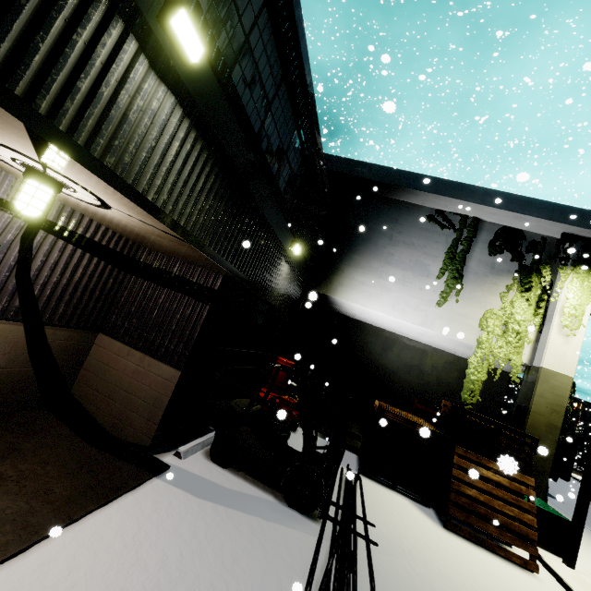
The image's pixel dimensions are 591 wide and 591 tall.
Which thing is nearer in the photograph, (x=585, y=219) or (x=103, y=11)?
(x=103, y=11)

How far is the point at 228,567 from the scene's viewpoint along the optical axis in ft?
11.8

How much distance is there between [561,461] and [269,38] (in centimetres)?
2472

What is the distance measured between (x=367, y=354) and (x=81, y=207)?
13908 millimetres

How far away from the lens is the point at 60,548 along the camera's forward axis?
3.01 metres

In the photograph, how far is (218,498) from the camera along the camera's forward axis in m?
4.82

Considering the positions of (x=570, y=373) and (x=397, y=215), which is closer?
(x=570, y=373)

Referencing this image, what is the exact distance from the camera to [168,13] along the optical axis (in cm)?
281

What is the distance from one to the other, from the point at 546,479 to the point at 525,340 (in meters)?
4.41

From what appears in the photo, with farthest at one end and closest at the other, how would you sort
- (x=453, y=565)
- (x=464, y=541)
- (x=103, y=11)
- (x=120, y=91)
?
(x=464, y=541)
(x=453, y=565)
(x=120, y=91)
(x=103, y=11)

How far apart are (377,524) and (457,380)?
10.5m

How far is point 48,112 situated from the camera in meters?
2.30

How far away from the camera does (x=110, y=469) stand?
4.38m

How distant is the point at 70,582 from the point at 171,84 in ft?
16.5

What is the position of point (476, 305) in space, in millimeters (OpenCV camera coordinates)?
(6927, 370, 11281)

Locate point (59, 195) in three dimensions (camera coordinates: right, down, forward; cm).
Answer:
(-308, -131, 386)

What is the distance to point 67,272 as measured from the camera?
489 centimetres

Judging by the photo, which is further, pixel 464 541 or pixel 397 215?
pixel 397 215

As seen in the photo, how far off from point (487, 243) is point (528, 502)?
340 inches

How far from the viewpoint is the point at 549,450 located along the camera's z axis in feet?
31.0

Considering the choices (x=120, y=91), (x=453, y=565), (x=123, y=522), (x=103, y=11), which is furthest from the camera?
(x=453, y=565)

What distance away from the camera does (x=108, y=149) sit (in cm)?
282

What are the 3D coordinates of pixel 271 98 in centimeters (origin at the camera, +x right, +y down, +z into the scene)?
(-44, -357, 535)
